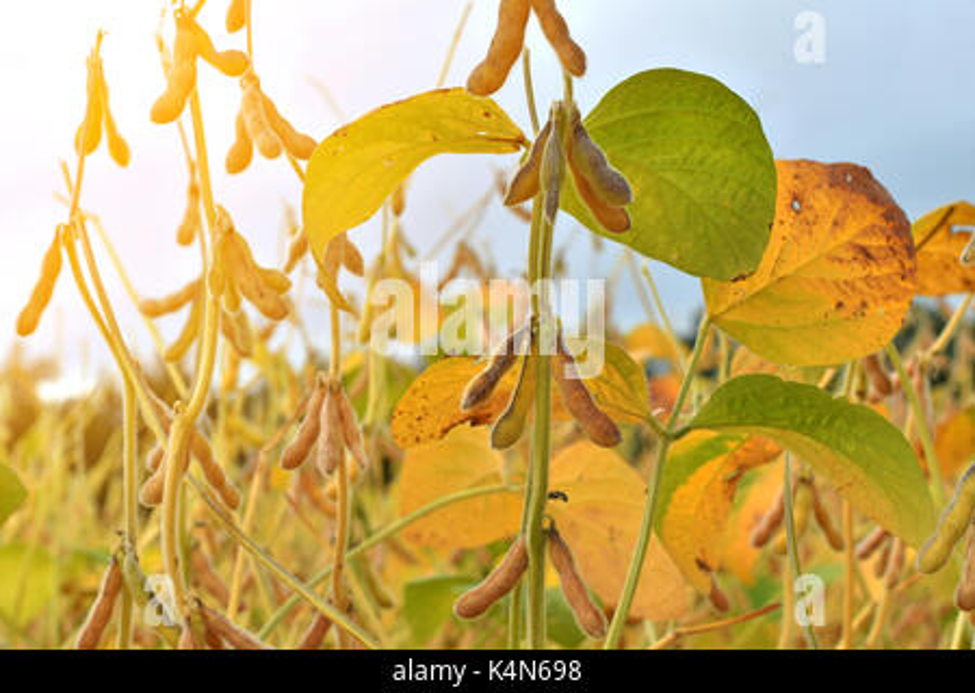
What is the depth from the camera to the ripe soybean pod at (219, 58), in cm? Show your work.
Opposite edges: (185, 25), (248, 66)
Actual size across the line of sight ≈ 2.5 cm
Apparent size = √((248 − 185)² + (66 − 25)²) = 75 px
Focal length ≈ 1050 px
Distance = focal length × actual size ÷ apparent size = 1050 × 2.5 ÷ 75 = 35.0 cm
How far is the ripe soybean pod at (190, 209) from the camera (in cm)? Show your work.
Opposite edges: (196, 181), (179, 246)
Actual size across the line of sight ≈ 2.8 cm
Apparent size = √((196 − 179)² + (246 − 181)²) = 67 px
Distance = focal length × actual size ÷ apparent size = 1050 × 2.8 ÷ 67 = 43.9 cm
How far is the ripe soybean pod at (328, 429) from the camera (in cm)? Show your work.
Opposite edges: (335, 386), (325, 476)
Actual size across the line of sight ≈ 3.3 cm
Apparent size = √((335 − 325)² + (476 − 386)²) = 91 px
Distance = focal length × actual size ÷ apparent size = 1050 × 3.3 ÷ 91 = 38.1 cm
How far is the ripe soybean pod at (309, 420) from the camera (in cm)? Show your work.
Opposite edges: (325, 377), (281, 467)
Actual size across the line of sight ≈ 3.7 cm
Apparent size = √((325 − 281)² + (467 − 377)²) = 100 px
Distance = focal length × actual size ÷ apparent size = 1050 × 3.7 ÷ 100 = 38.9 cm
